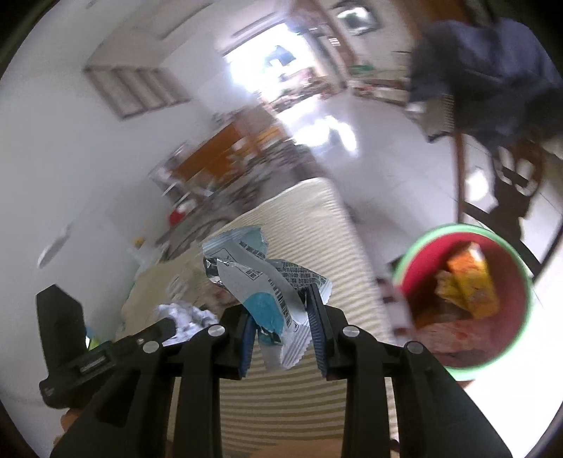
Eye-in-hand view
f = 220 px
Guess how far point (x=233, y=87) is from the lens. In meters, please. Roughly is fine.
2.97
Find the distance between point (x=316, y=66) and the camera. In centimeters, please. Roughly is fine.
372
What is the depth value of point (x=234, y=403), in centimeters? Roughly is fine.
23
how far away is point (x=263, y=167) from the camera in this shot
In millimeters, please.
731
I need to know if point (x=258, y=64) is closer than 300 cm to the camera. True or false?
false
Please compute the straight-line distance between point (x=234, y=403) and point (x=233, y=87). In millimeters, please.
3967
